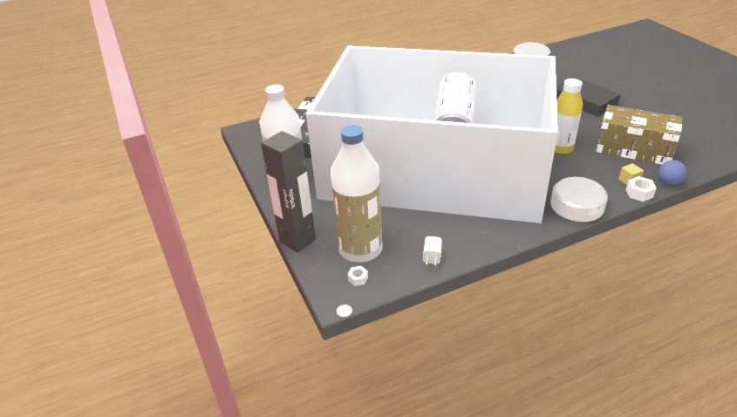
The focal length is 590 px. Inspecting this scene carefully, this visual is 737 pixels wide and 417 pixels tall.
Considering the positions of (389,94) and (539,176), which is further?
(389,94)

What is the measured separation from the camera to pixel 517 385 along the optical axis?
1.630 m

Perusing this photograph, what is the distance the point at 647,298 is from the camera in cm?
185.1

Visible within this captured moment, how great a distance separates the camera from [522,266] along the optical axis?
1.988 meters

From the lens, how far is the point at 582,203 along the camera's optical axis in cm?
92.8

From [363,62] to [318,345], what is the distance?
957mm

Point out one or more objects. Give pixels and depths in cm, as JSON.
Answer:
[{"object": "ball", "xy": [672, 172], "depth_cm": 98.4}, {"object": "nut", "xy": [358, 272], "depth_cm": 87.3}, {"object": "plug", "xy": [433, 250], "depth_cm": 87.1}, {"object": "box", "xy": [639, 134], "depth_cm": 104.4}]

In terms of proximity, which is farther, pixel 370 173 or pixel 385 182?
pixel 385 182

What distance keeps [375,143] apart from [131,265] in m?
1.467

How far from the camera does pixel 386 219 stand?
38.40 inches

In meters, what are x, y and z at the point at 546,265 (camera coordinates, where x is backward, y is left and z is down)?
(-1.986, -0.601, 0.193)

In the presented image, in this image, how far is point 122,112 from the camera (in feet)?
1.853

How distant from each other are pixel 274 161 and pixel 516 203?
0.389m

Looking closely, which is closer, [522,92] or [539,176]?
[539,176]

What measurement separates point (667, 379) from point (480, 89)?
1.064 meters

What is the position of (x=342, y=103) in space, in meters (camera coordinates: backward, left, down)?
(-1.092, 0.049, -0.195)

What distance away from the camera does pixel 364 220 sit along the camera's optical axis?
848 mm

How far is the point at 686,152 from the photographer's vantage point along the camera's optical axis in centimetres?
108.6
